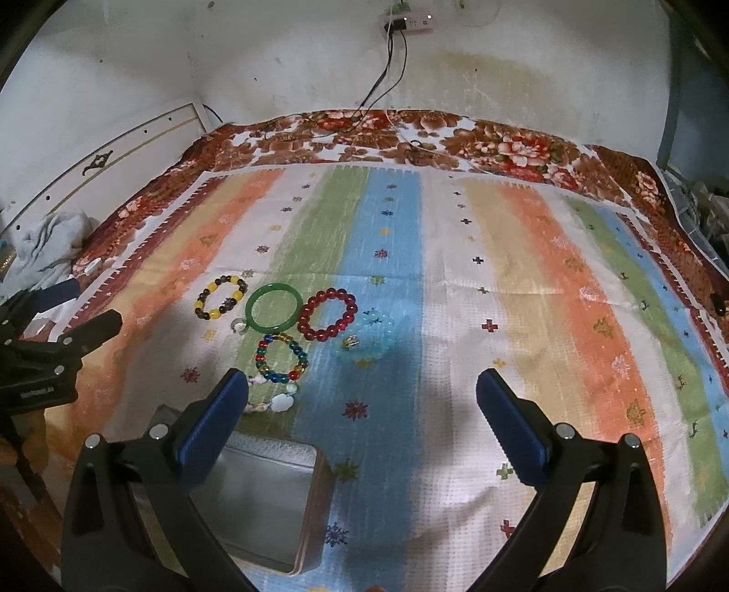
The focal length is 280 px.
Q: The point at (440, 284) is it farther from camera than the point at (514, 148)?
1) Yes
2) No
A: 2) No
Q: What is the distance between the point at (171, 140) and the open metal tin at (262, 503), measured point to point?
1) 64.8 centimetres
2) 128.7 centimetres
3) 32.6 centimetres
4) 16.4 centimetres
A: 2) 128.7 centimetres
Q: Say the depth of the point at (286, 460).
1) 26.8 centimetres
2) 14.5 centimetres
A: 2) 14.5 centimetres
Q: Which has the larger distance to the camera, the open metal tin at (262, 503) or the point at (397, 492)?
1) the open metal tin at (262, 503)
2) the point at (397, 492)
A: 2) the point at (397, 492)
